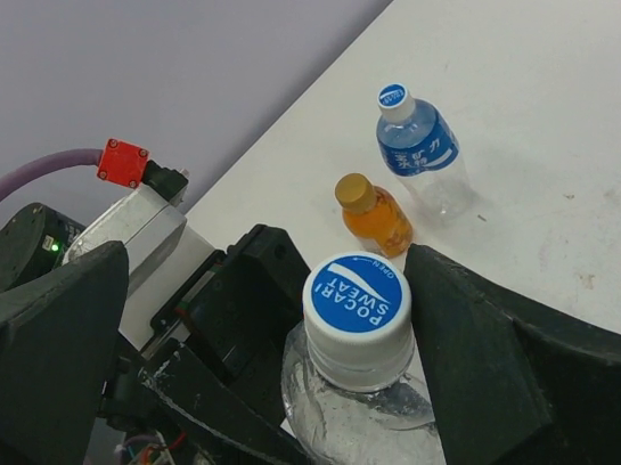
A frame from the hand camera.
Query: If x were measured rightward from the left edge, which of the blue bottle @ column 414, row 133 and the image centre would have the higher x, the object or the centre?
Result: the object
Query: Suppose a camera move to centre the blue bottle @ column 414, row 133 is too small. Which side of centre will the blue bottle @ column 414, row 133 still be on, right or left?
Result: right
Query: Turn the image upside down: which of the blue bottle @ column 414, row 133 or the small orange bottle @ column 376, row 222 would now appear lower?
Result: the blue bottle
Query: With the camera's leftward direction counted as positive, is the sideways correction the gripper needs to line up with the orange-gold cap @ column 353, row 188 negative or positive?
Result: negative
